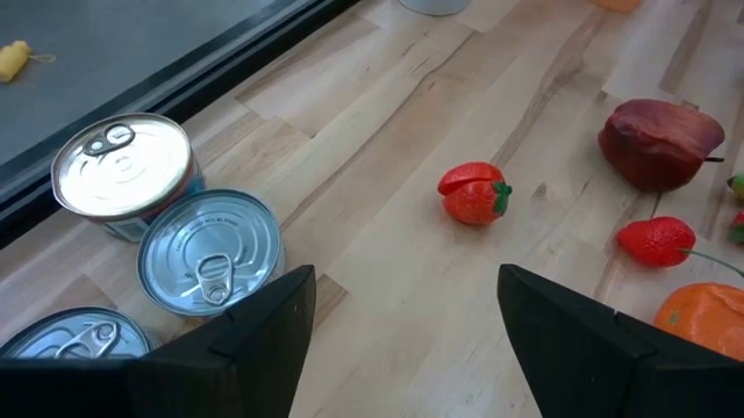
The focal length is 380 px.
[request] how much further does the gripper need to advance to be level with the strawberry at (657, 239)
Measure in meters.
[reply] 0.141 m.
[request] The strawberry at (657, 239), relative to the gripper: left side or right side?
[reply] Right.
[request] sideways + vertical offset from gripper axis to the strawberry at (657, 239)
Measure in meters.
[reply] Right 0.185 m / down 0.050 m.
